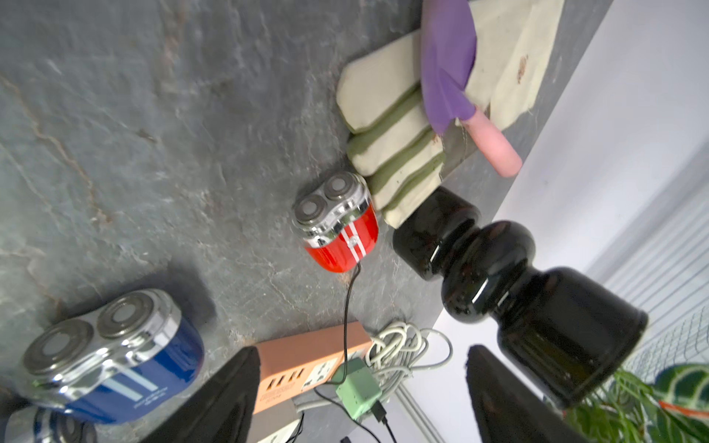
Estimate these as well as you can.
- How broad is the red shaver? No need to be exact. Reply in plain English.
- Probably around 5 centimeters.
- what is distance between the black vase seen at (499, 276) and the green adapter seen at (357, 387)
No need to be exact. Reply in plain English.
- Close to 18 centimeters.
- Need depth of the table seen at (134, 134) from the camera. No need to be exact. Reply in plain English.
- Close to 10 centimeters.
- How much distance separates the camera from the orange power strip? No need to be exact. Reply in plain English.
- Roughly 23 centimeters.
